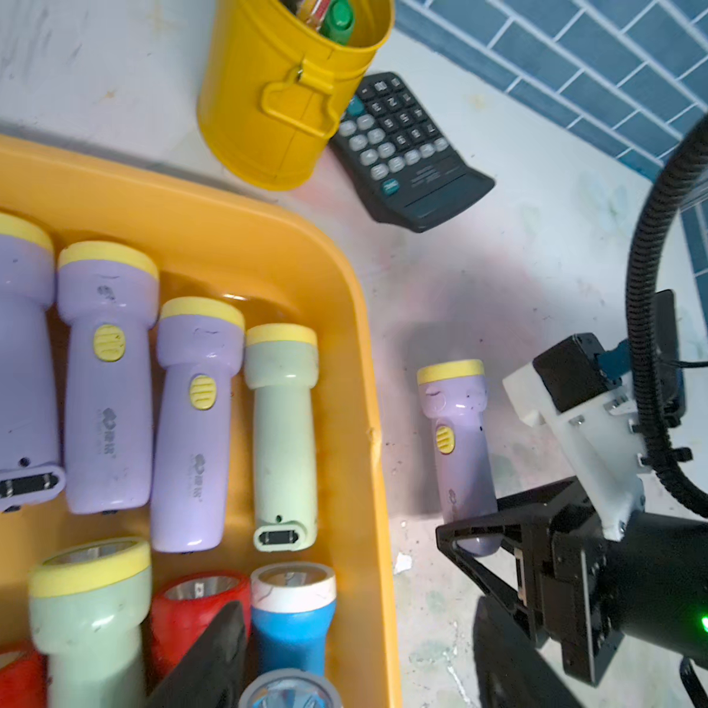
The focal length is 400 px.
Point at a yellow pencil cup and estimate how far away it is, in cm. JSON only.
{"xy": [283, 77], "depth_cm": 21.4}
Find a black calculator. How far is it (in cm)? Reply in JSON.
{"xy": [413, 178], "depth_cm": 33.4}
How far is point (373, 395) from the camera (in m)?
0.22
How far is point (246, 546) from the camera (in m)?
0.23
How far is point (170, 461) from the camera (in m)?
0.19
